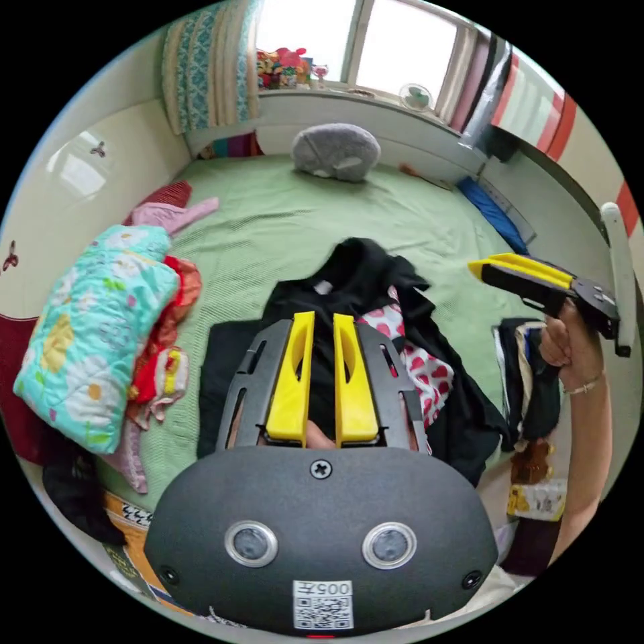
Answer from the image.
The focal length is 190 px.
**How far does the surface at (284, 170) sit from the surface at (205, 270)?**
I get 754 millimeters.

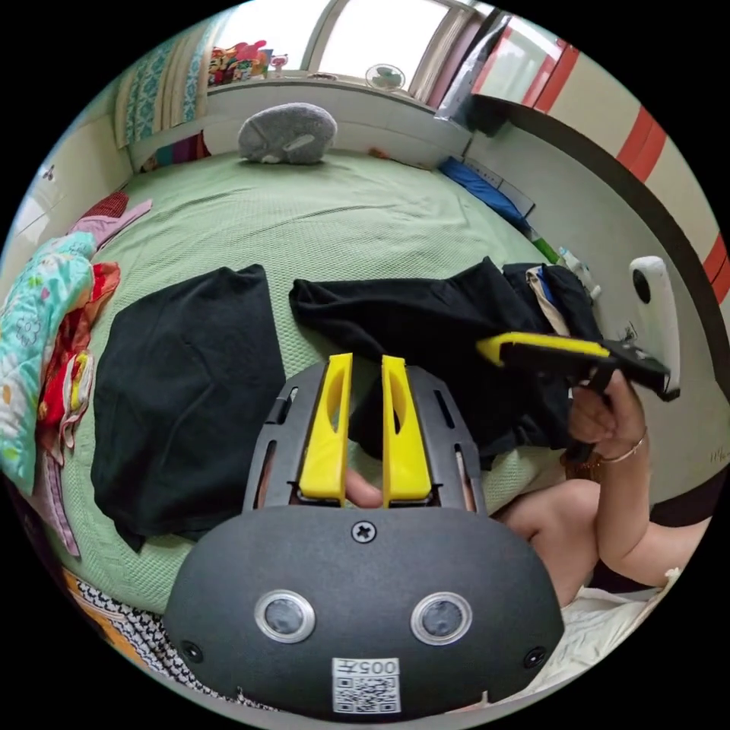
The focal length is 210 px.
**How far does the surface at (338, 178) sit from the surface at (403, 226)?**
I get 426 millimeters.

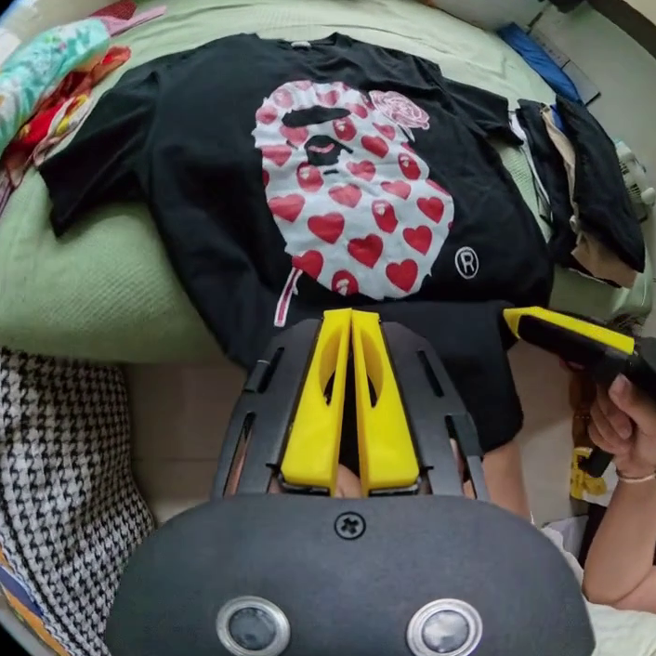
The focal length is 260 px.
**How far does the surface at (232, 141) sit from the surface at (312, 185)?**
I get 116 millimeters.

